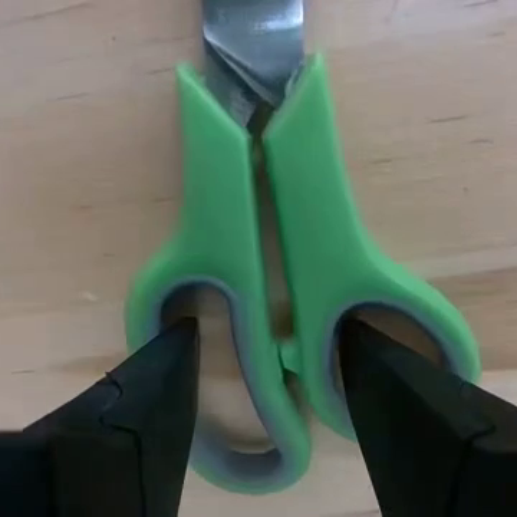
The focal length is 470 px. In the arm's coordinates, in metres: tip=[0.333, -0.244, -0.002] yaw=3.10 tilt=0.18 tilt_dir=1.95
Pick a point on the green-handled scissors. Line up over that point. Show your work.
Green-handled scissors: pixel (346, 277)
Where the gripper would land: (275, 343)
Error right in the image ≈ 0.012 m
Error up in the image ≈ 0.022 m
Image right, in the arm's axes = (cos(yaw), sin(yaw)) = (cos(3.10), sin(3.10)) = (-0.999, 0.042)
Image up, in the arm's axes = (-sin(yaw), cos(yaw)) = (-0.042, -0.999)
Move = error right × image right + error up × image up = 0.012 × (-0.999, 0.042) + 0.022 × (-0.042, -0.999) = (-0.013, -0.021) m
Target = tip + move = (0.333, -0.244) + (-0.013, -0.021) = (0.320, -0.265) m
Length of the move = √((-0.013)² + (-0.021)²) = 0.025 m
Lined up to begin with (within 0.02 m)? 0.025 ≥ 0.02, so no
